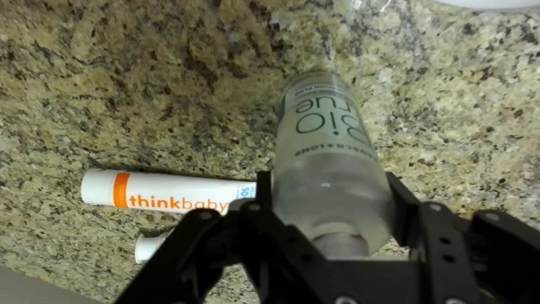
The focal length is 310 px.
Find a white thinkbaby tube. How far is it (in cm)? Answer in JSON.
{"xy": [150, 191], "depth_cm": 28.1}
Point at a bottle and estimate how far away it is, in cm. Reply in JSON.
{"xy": [332, 199], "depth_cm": 12.8}
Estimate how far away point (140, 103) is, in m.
0.257
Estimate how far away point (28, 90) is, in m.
0.259
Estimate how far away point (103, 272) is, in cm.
41.1
